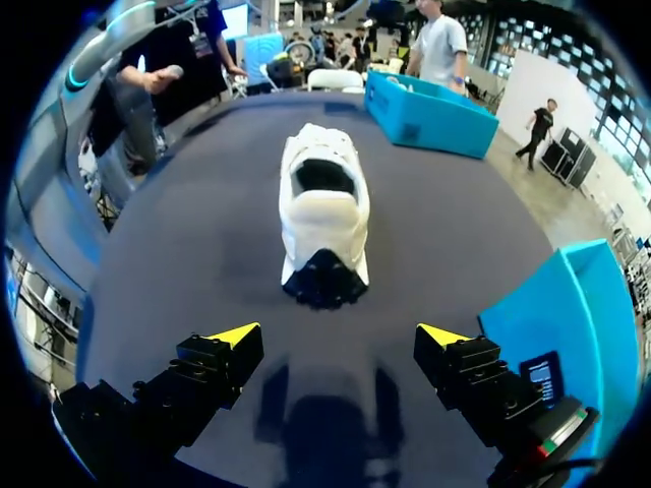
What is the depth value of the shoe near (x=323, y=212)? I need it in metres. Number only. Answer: 0.148
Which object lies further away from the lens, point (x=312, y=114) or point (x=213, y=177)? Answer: point (x=312, y=114)
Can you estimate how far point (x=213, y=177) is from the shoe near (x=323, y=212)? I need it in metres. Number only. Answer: 0.327
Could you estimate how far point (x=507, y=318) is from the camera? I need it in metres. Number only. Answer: 0.168
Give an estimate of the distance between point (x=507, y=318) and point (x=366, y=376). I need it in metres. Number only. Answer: 0.160
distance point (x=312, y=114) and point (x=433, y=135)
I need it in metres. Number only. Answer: 0.358
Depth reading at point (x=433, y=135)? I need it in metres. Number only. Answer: 0.430
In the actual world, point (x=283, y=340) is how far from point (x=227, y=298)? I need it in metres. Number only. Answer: 0.081
